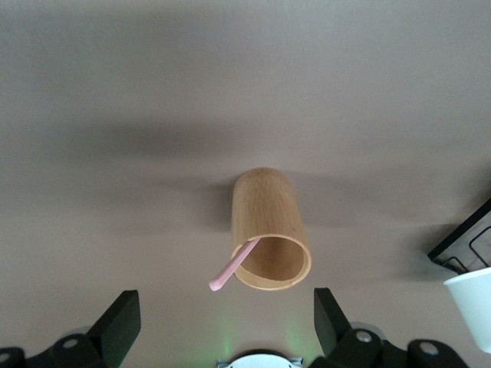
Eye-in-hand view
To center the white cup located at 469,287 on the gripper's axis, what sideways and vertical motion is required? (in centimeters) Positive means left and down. -28.0, 8.5
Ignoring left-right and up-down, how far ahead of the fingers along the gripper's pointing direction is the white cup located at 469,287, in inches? 7.0
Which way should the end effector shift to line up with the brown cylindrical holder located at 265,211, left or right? right
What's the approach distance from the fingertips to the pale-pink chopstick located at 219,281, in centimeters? 5.5
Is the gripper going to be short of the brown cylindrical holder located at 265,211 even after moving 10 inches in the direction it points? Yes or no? no
